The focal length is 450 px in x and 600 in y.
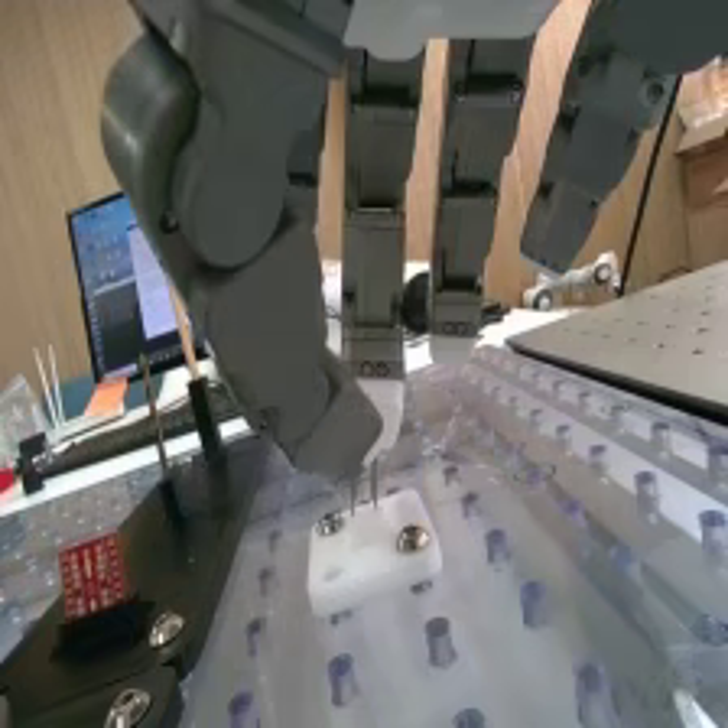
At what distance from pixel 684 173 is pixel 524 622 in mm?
3451

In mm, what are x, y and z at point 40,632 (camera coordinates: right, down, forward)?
(-112, 69, 151)

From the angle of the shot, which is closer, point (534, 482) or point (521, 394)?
point (534, 482)

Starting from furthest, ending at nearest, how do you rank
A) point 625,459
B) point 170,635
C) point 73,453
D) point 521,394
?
point 73,453 > point 521,394 > point 625,459 > point 170,635

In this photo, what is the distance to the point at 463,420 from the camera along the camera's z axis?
23.3 cm

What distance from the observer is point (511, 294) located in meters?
2.619

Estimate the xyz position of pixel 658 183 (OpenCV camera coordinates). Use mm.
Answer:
(1836, -857, 2802)

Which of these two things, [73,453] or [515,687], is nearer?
[515,687]

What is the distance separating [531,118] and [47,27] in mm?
2811

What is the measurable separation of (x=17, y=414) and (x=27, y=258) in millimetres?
2057

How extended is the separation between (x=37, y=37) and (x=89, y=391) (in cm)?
156.8

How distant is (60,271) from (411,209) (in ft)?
6.809

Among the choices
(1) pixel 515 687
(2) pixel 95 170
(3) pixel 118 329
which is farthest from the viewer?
(2) pixel 95 170

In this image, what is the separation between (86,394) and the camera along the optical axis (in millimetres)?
2404

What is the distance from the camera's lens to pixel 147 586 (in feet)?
0.515

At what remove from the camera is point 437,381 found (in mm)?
322

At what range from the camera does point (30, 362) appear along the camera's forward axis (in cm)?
260.2

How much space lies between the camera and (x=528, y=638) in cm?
9.9

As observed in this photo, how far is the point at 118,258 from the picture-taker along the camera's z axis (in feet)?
3.306

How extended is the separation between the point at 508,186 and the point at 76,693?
275.1 cm

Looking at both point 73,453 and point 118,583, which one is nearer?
point 118,583

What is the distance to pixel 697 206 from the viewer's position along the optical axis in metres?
2.738

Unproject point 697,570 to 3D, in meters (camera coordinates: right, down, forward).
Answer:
(0.077, 0.037, 0.103)
